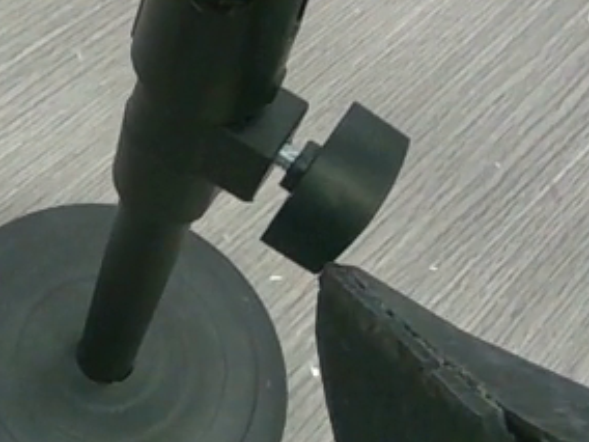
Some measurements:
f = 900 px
Q: The spot at pixel (320, 84) from the spot at pixel (440, 339), distance in cm? Reply in plain English.
A: It's about 24.7 centimeters.
Q: Please report the distance between the lens and the spot at pixel (69, 233). Report lengths in cm. Reply in plain English.
A: 27.6 centimeters from the camera.
Q: Give the 3D distance separating the spot at pixel (475, 258) and the spot at pixel (270, 50). Report lengths in cm. Reply in plain English.
A: Estimated: 21.4 centimeters.
Q: I'd like the distance from the camera to the spot at pixel (523, 148). Report lengths in cm. Reply in plain English.
A: Its depth is about 36.4 centimeters.
Q: Please compare the spot at pixel (440, 339) and the spot at pixel (475, 258) and say which is nearer to the camera. Reply in plain English.
A: It looks like the spot at pixel (440, 339) is nearer.
Q: Depth comparison between the spot at pixel (519, 382) and the spot at pixel (270, 50): which is farther? Reply in plain English.
A: The spot at pixel (270, 50) is the farther one.
Q: Estimate the distance from the camera to the spot at pixel (320, 84). Report lengths in cm. Reply in plain English.
A: Close to 35.1 centimeters.
